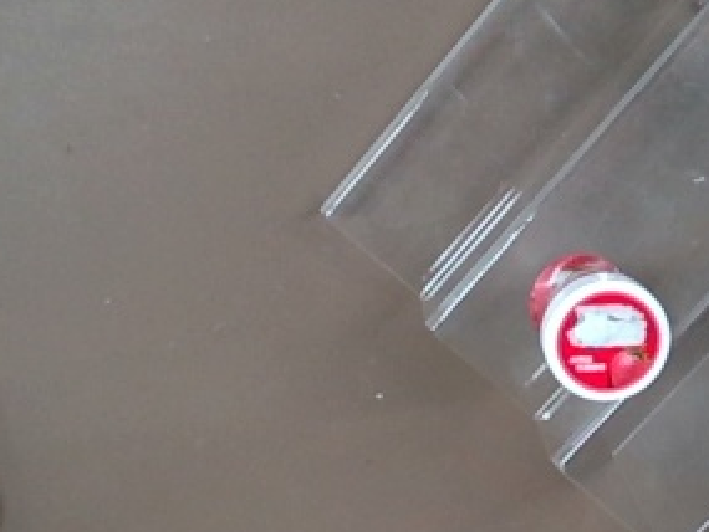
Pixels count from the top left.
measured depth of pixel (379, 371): 59.1 centimeters
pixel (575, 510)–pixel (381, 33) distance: 31.7 centimeters
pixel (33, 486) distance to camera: 62.0 centimeters
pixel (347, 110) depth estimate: 56.7 centimeters
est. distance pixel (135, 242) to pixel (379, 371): 16.6 centimeters
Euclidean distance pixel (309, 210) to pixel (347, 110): 6.2 centimeters
